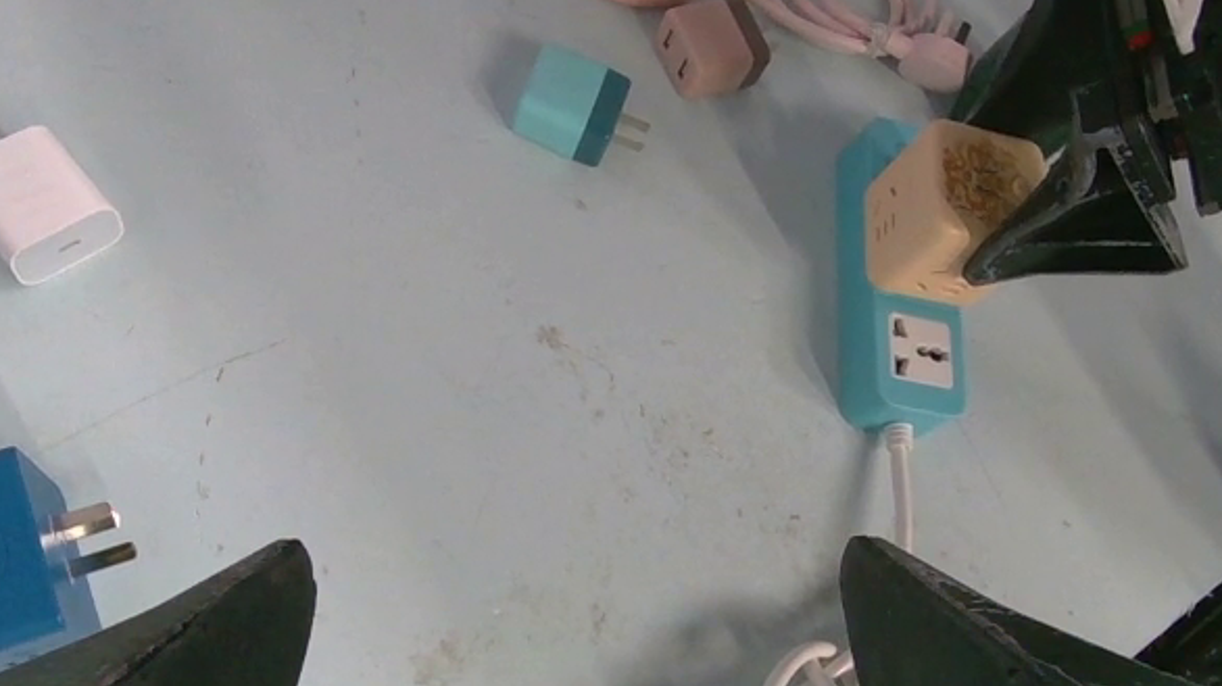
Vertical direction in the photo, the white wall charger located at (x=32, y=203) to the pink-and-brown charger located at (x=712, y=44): up.
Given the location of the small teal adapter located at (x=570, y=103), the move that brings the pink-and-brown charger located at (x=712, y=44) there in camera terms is 7 cm to the left, 4 cm down and 4 cm back.
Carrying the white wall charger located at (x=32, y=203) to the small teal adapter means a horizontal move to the right in the frame.
